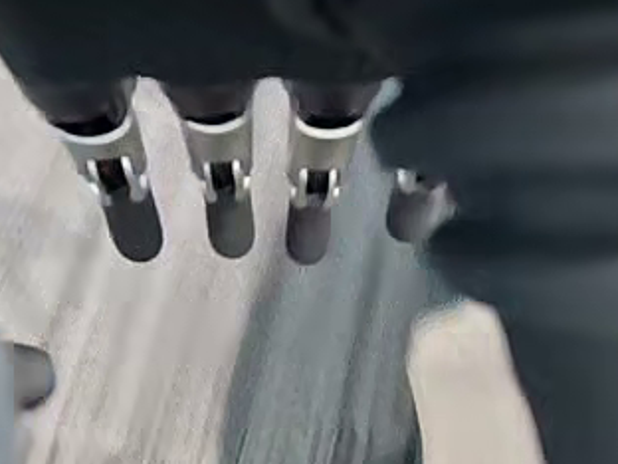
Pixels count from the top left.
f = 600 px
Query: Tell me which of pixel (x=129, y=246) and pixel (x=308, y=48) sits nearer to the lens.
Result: Pixel (x=308, y=48).
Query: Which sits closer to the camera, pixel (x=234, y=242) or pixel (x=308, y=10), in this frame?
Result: Pixel (x=308, y=10).
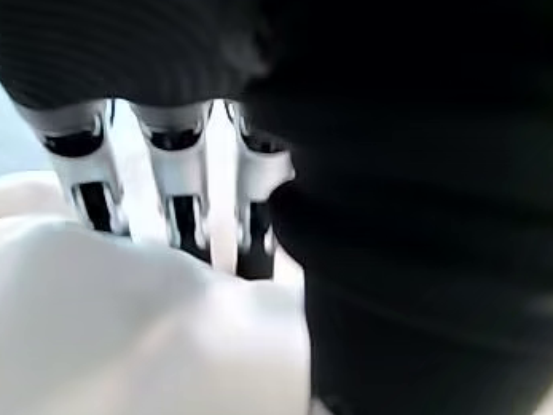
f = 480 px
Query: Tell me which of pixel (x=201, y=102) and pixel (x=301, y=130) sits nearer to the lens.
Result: Pixel (x=301, y=130).
